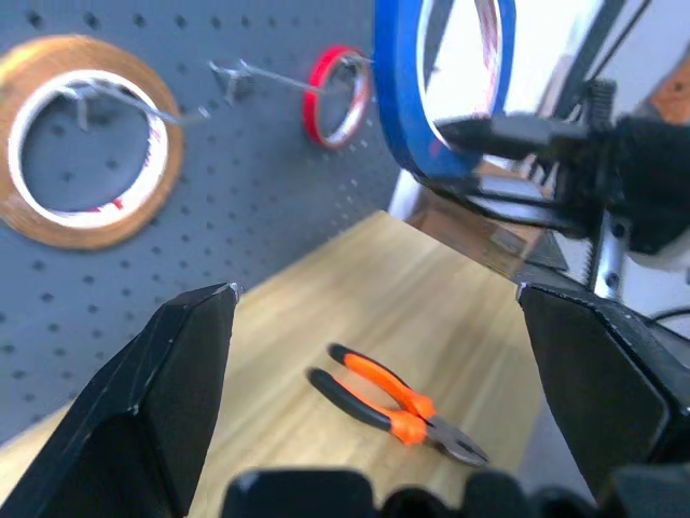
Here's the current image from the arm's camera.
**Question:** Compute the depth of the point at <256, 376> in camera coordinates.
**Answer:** 0.355 meters

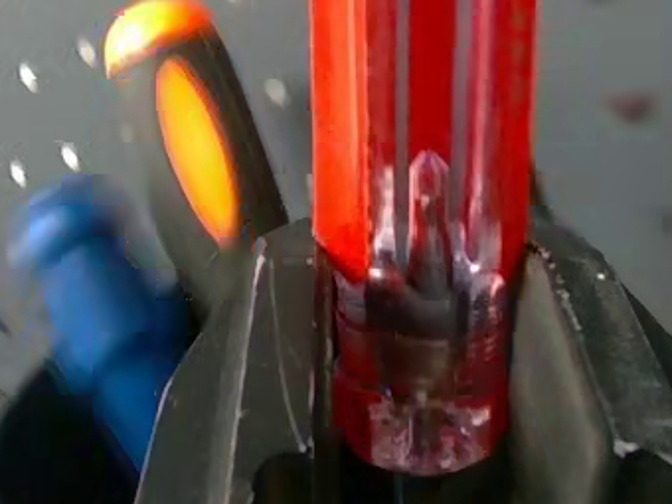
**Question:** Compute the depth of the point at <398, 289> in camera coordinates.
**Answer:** 0.080 meters

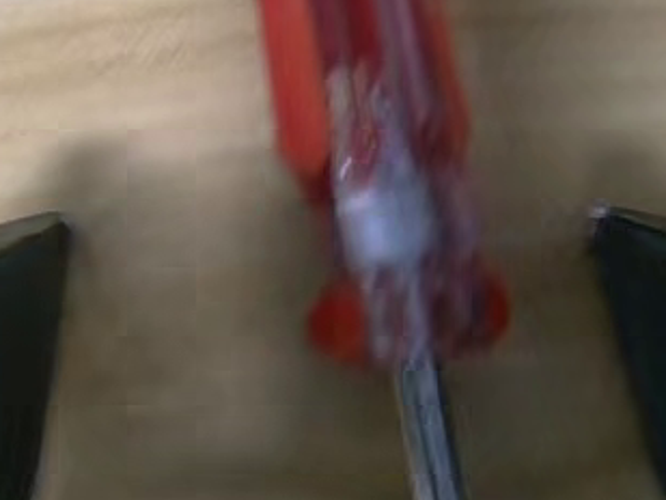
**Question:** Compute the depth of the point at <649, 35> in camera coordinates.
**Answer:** 0.116 meters

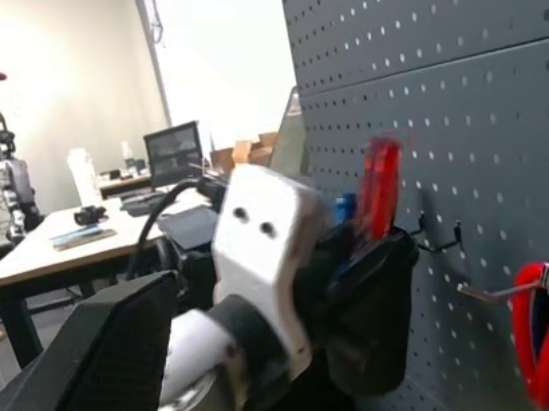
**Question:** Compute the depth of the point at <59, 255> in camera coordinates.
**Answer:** 1.285 meters

